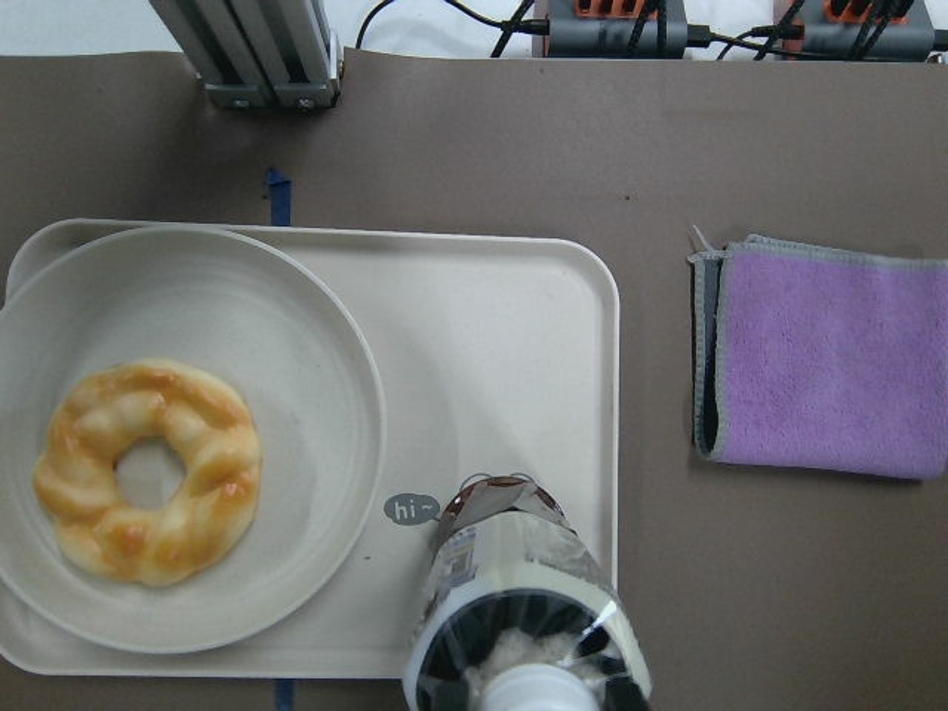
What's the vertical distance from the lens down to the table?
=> 0.360 metres
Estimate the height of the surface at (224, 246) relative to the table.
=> 0.025 metres
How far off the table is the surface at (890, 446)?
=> 0.019 metres
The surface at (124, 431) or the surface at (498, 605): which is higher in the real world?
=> the surface at (498, 605)
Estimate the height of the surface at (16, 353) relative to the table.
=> 0.021 metres
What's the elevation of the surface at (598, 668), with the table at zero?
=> 0.172 metres
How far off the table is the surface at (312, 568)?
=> 0.020 metres
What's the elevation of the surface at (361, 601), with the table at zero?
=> 0.000 metres
